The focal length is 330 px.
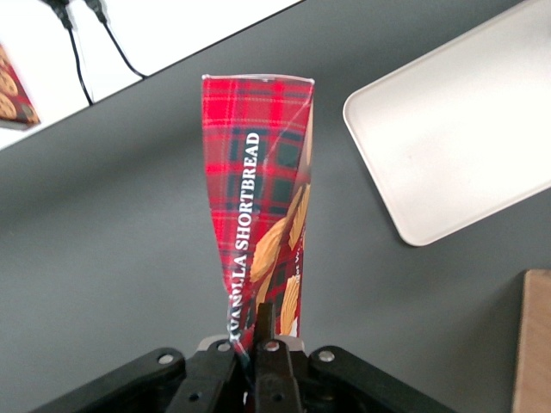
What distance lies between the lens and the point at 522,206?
519 millimetres

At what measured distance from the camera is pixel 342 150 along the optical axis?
53.3 cm

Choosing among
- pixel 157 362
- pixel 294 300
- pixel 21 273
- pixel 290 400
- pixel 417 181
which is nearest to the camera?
pixel 290 400

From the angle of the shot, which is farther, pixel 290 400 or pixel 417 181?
pixel 417 181

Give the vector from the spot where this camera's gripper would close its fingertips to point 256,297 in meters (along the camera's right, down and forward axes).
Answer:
(0.004, -0.020, -0.040)

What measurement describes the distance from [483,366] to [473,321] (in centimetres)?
8.0

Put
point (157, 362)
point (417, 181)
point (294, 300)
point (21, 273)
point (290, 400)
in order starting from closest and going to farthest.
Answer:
point (290, 400), point (157, 362), point (294, 300), point (417, 181), point (21, 273)

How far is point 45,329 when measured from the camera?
0.602 m

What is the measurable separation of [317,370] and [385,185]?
464mm

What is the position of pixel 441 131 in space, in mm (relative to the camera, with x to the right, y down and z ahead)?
(254, -124, 517)

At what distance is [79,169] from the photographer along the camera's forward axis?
0.569 metres

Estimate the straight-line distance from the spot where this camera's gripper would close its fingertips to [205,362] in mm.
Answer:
56

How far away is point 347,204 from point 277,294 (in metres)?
0.403

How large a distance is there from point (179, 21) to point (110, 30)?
0.116 meters

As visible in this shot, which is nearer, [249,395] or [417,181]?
[249,395]

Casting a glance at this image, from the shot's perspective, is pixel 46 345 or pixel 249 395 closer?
pixel 249 395

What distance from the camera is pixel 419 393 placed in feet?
0.301

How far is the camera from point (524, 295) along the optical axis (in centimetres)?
52.5

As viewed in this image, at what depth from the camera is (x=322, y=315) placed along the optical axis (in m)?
0.561

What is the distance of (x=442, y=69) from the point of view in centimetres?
50.8

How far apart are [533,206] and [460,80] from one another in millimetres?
228

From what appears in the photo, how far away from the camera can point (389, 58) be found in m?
0.514

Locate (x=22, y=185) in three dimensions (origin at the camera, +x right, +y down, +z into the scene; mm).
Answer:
(-445, -45, 578)

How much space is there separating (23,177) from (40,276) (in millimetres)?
177

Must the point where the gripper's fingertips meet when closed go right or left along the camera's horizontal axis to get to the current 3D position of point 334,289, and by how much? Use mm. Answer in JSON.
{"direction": "right", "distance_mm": 106}

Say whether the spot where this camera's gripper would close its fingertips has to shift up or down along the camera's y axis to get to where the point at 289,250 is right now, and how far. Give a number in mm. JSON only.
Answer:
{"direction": "up", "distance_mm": 34}

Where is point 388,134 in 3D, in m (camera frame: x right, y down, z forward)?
(0.174, -0.120, 0.523)
